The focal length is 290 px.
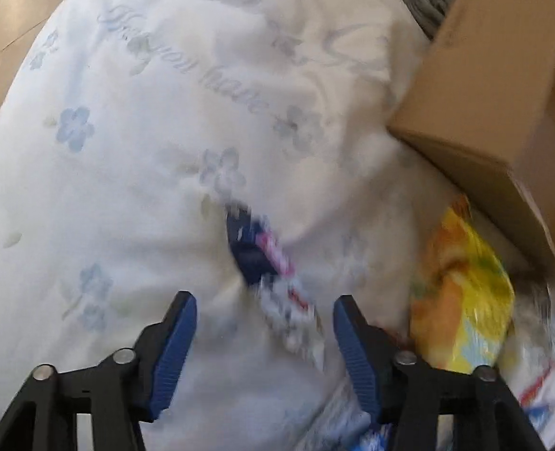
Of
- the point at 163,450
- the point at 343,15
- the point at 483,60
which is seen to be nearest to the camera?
the point at 483,60

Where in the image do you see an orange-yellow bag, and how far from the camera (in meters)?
(461, 297), 0.112 meters

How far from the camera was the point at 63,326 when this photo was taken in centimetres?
10.5

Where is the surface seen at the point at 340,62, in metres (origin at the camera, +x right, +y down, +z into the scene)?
(0.037, -0.092, 0.145)

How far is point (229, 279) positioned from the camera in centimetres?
12.8

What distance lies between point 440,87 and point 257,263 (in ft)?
0.413

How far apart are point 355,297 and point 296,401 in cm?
6.3

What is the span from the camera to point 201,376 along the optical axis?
12.2 centimetres

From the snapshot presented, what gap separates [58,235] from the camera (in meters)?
0.108

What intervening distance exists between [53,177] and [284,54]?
5.21 inches

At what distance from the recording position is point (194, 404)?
12.0 centimetres

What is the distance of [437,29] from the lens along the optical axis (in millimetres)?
161

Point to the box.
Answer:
(515, 87)

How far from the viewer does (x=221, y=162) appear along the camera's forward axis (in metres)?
0.128

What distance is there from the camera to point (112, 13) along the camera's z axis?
117 millimetres

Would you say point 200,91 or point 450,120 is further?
point 200,91

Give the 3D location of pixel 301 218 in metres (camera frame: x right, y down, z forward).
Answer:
(0.011, -0.003, 0.134)

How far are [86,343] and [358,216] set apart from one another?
0.148 meters

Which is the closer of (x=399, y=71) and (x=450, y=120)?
(x=450, y=120)
